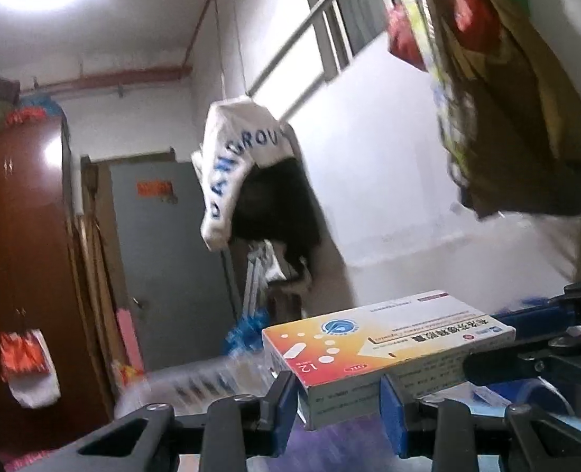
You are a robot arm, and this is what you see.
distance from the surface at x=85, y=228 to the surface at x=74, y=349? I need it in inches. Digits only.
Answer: 34.6
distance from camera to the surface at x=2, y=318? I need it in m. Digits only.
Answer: 1.834
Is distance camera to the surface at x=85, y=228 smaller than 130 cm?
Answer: no
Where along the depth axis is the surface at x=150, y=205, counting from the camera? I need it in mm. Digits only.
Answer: 2638
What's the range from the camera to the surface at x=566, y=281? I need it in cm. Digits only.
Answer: 66.2
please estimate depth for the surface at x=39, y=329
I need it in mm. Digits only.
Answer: 1929
